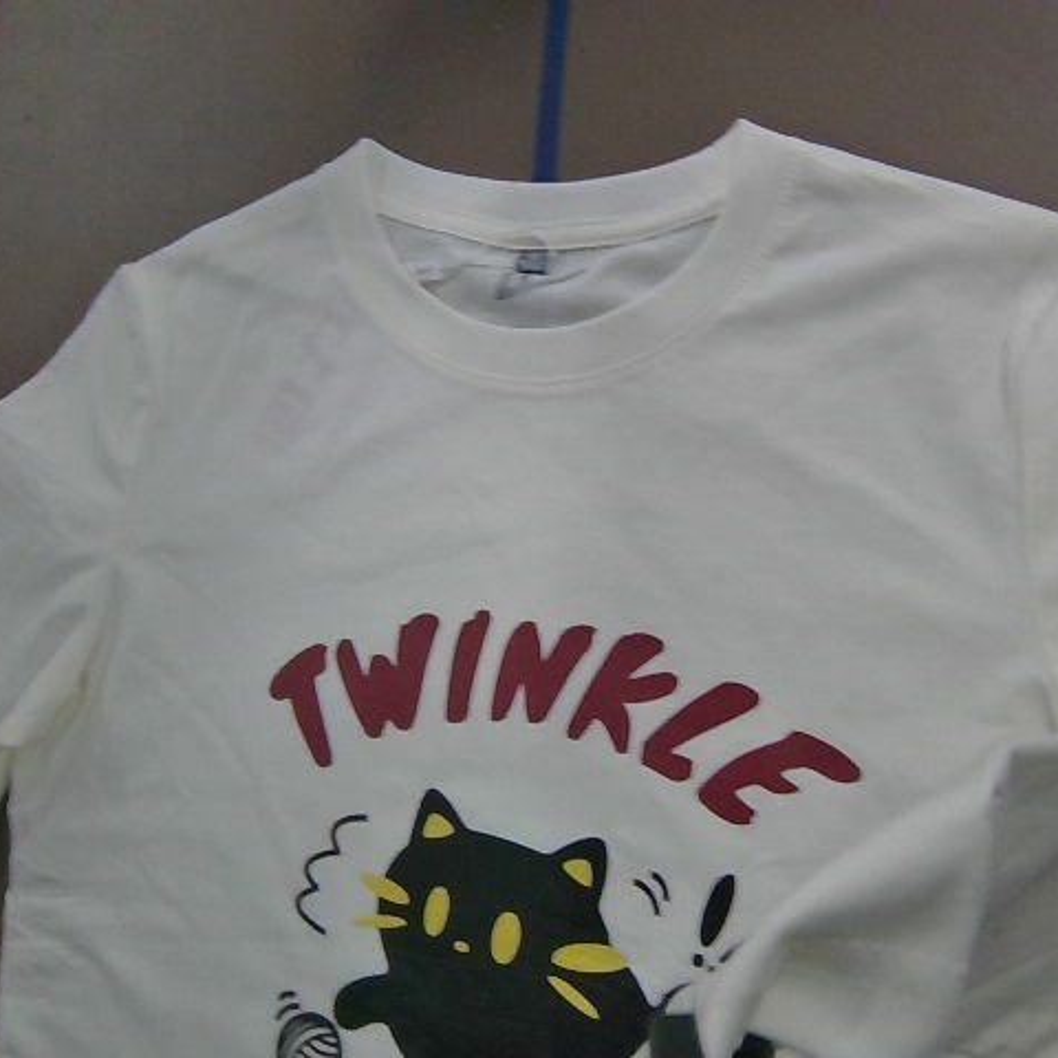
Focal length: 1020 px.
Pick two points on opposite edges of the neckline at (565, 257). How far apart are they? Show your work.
Actual size ≈ 18.1 cm
Edges: (343, 269), (759, 247)
Size in pixels = √((759 - 343)² + (269 - 247)²) = 417 px
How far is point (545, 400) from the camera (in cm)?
41.2
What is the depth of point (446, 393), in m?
0.425
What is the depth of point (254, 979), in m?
0.414
